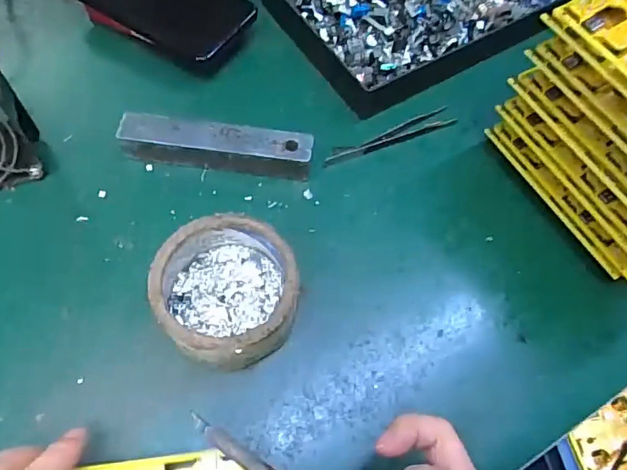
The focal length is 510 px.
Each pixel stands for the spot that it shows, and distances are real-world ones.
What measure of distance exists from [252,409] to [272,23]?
1.071ft

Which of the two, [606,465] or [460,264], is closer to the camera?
[460,264]

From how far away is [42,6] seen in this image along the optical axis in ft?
1.47

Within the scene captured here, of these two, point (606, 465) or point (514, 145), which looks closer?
point (514, 145)

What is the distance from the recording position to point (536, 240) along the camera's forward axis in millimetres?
362

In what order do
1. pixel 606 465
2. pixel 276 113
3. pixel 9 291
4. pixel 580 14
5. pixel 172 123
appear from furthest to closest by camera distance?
pixel 606 465 > pixel 276 113 > pixel 172 123 > pixel 9 291 > pixel 580 14

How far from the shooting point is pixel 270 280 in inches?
13.14

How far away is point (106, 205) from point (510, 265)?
0.952ft

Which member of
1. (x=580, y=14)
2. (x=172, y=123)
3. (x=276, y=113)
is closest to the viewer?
(x=580, y=14)

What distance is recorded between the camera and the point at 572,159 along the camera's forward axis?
1.081ft

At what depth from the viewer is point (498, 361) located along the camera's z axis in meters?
0.33

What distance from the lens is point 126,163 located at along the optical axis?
37.9cm

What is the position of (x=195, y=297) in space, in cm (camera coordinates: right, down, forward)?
(-7.6, 4.0, 32.6)

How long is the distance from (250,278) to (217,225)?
0.04 m

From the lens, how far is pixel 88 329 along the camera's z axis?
0.32m

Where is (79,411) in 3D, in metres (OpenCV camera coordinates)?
(-0.138, 0.104, 0.300)

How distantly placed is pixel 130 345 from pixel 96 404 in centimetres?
3.9

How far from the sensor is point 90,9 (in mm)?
440

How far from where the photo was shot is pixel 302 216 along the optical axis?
0.37 meters

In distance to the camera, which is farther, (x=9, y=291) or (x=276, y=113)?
(x=276, y=113)

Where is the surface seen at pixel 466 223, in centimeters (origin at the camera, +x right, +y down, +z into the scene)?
(11.3, -0.8, 37.4)

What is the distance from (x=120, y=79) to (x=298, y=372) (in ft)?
0.92

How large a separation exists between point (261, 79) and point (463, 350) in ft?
0.88
